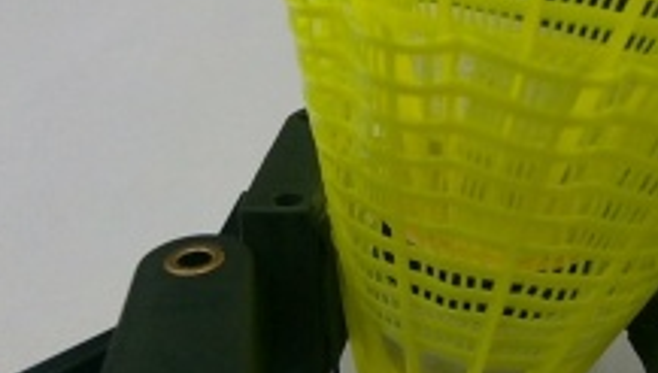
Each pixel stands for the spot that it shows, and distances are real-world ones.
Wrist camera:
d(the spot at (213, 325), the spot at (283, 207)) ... 0.8in
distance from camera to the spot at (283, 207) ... 3.4in
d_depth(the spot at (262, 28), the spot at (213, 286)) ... 7.0in
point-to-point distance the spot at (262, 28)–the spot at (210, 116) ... 1.9in
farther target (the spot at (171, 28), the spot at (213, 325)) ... the spot at (171, 28)
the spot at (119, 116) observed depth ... 9.5in
